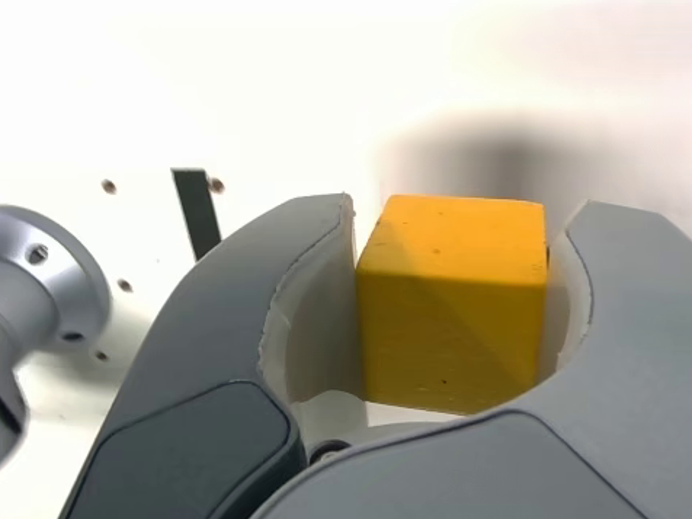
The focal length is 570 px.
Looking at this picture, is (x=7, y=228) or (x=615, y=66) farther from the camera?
(x=7, y=228)

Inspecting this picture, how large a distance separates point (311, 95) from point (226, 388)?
8.13 inches

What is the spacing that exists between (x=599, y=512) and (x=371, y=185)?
0.763 ft

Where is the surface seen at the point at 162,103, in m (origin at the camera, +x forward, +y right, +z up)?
(0.279, -0.091, 0.077)

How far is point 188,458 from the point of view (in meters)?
0.069

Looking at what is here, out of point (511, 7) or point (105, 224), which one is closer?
point (511, 7)

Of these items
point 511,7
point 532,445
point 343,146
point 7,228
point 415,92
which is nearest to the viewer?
point 532,445

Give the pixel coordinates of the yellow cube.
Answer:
(452,301)

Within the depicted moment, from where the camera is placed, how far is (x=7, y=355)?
302mm

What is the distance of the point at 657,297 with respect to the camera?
7.8 cm

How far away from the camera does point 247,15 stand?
24.8cm

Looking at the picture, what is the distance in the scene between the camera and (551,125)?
0.805 feet

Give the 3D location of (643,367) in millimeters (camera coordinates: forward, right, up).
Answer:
(68, 36, -13)

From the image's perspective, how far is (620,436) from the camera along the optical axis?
60 mm

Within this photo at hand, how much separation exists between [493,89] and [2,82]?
24.7cm

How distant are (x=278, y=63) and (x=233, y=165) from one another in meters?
0.058

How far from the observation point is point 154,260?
33.2cm

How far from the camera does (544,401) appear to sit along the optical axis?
65 millimetres
